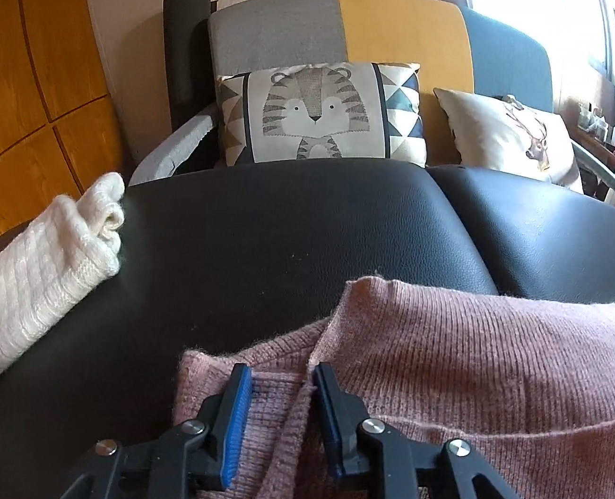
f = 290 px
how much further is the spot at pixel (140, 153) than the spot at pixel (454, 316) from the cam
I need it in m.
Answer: ~0.974 metres
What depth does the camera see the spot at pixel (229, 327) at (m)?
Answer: ~0.164 metres
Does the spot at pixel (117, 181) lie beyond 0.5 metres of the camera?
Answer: no
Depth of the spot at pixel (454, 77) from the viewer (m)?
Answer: ~0.656 metres
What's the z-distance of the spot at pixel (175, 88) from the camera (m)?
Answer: ~0.762 metres
